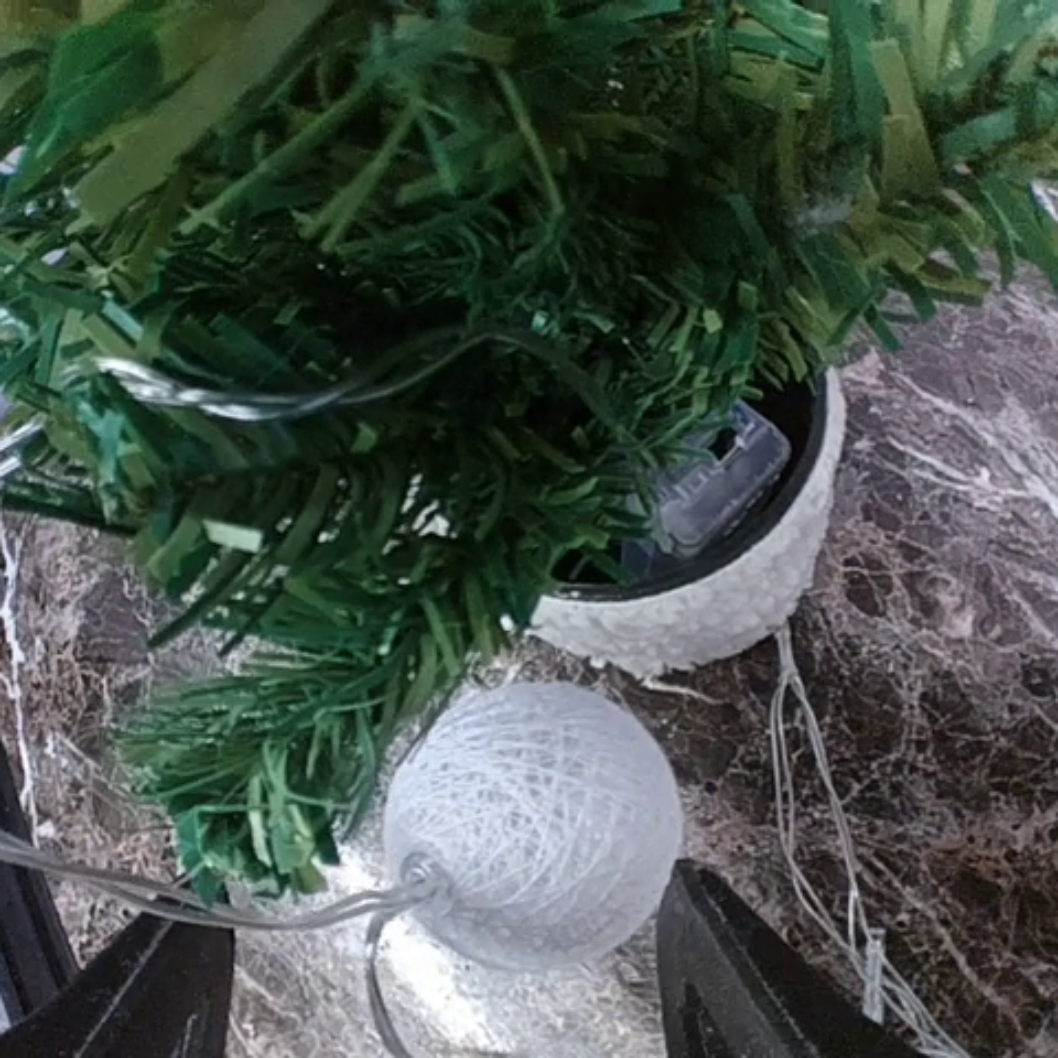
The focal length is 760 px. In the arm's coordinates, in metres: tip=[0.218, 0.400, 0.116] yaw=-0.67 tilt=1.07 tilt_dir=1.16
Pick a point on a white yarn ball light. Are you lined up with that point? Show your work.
White yarn ball light: pixel (534, 799)
Spot straight below the gripper: (445, 913)
Error right in the picture: about 0.007 m
Error up in the picture: about 0.020 m
Picture right, in the arm's axes = (cos(yaw), sin(yaw)) = (cos(-0.67), sin(-0.67)) = (0.784, -0.621)
Picture up, in the arm's axes = (-sin(yaw), cos(yaw)) = (0.621, 0.784)
Move = error right * picture right + error up * picture up = 0.007 * (0.784, -0.621) + 0.020 * (0.621, 0.784) = (0.018, 0.011) m
Target = tip + move = (0.218, 0.400) + (0.018, 0.011) = (0.236, 0.411) m
Length of the move = sqrt(0.018^2 + 0.011^2) = 0.021 m
Lined up (within 0.02 m)? 0.021 >= 0.02, so no
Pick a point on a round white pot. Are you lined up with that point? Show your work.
Round white pot: pixel (715, 607)
Spot straight below the gripper: (445, 913)
Error right in the picture: about 0.038 m
Error up in the picture: about 0.061 m
Picture right, in the arm's axes = (cos(yaw), sin(yaw)) = (cos(-0.67), sin(-0.67)) = (0.784, -0.621)
Picture up, in the arm's axes = (-sin(yaw), cos(yaw)) = (0.621, 0.784)
Move = error right * picture right + error up * picture up = 0.038 * (0.784, -0.621) + 0.061 * (0.621, 0.784) = (0.068, 0.024) m
Target = tip + move = (0.218, 0.400) + (0.068, 0.024) = (0.286, 0.424) m
Length of the move = sqrt(0.068^2 + 0.024^2) = 0.072 m
Lined up (within 0.02 m)? 0.072 >= 0.02, so no
